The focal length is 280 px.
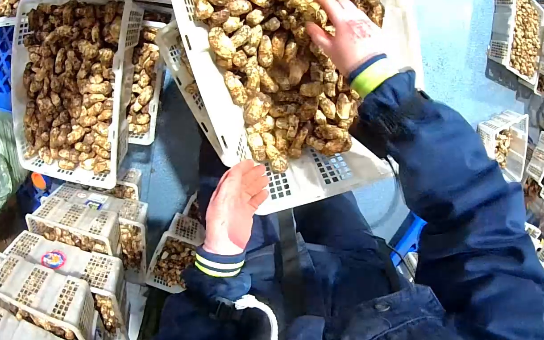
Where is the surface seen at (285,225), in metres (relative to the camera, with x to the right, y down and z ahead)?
(0.024, 0.101, 0.493)

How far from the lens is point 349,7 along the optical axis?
1.048ft

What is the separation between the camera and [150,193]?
1.18 m

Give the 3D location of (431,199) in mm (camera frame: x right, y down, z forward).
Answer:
(187, 35, 282)

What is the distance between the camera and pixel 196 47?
1.194 feet

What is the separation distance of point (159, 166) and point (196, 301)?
34.97 inches

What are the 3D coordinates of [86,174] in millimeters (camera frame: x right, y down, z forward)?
(-491, 12, 605)

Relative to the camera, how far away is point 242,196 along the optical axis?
1.422ft

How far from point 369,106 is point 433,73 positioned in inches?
39.72

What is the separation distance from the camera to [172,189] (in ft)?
3.83

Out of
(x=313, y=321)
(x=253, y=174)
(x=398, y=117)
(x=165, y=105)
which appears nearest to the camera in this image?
(x=313, y=321)

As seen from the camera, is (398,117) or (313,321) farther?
(398,117)

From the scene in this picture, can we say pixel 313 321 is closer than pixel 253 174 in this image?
Yes

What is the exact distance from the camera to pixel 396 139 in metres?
0.31

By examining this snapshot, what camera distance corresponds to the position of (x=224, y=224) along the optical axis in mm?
359

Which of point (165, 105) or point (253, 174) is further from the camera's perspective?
point (165, 105)

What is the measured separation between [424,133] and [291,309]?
0.978ft

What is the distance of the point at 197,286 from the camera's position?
334mm

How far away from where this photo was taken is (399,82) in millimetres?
285

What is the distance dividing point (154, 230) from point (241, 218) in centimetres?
106.5

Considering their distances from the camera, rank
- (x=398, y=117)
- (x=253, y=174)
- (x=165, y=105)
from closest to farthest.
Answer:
(x=398, y=117), (x=253, y=174), (x=165, y=105)

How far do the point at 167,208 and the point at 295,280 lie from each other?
954 mm

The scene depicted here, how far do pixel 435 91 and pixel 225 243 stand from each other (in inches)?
46.89
